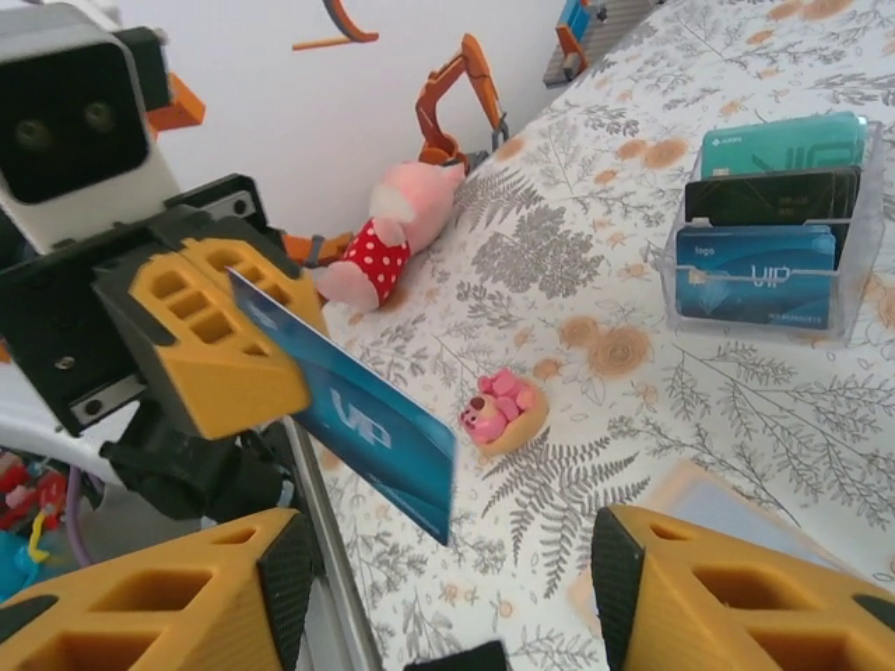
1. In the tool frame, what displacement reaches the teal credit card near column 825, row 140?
Right 224 mm, then up 32 mm, then forward 274 mm
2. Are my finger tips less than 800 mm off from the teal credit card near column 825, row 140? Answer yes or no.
Yes
